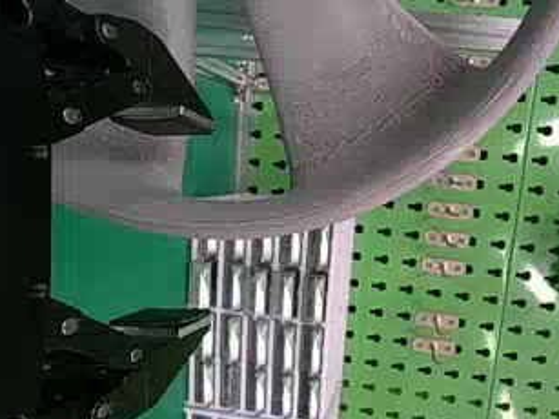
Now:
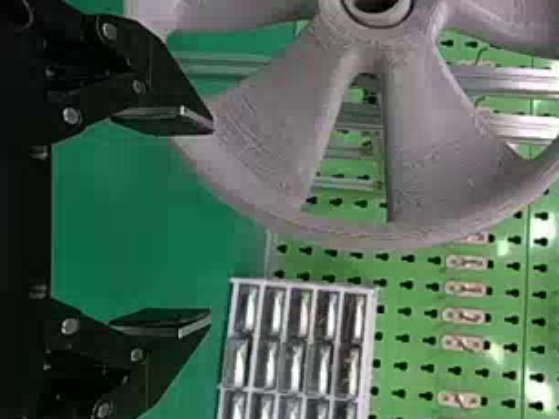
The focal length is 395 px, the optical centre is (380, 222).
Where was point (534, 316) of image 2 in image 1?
[523, 241]
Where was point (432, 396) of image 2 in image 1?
[409, 316]
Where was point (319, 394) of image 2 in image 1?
[285, 318]
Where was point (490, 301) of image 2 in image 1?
[477, 224]
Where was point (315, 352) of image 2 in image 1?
[280, 278]
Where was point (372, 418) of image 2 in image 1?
[349, 333]
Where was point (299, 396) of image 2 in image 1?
[266, 318]
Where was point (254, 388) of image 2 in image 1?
[222, 309]
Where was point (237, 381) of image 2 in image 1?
[203, 302]
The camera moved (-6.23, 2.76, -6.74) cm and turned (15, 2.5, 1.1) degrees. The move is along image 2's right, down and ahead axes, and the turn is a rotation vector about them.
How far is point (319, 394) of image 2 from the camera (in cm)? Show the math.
Same point in image 1: (285, 318)
Lens distortion: small
With the camera's turn undone = (285, 318) rotated by (-15, -2.5, -1.1) degrees = (258, 442)
Parallax in x = 258 − 319 = -61 px
Pixels from centre = 258 − 380 = -122 px
Depth = (focal length × move right − pixels from centre × move ahead) / parallax = (395 × (-6.23) − (-122) × (-6.74)) / (-61) = (-2460.85 − 822.28) / (-61) = -3283.13 / (-61) = 53.8 cm
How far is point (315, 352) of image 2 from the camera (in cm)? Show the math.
Same point in image 1: (280, 278)
Lens distortion: small
With the camera's turn undone = (280, 278) rotated by (-15, -2.5, -1.1) degrees = (255, 394)
Parallax in x = 255 − 315 = -60 px
Pixels from centre = 255 − 380 = -125 px
Depth = (focal length × move right − pixels from centre × move ahead) / parallax = (395 × (-6.23) − (-125) × (-6.74)) / (-60) = (-2460.85 − 842.5) / (-60) = -3303.35 / (-60) = 55.1 cm
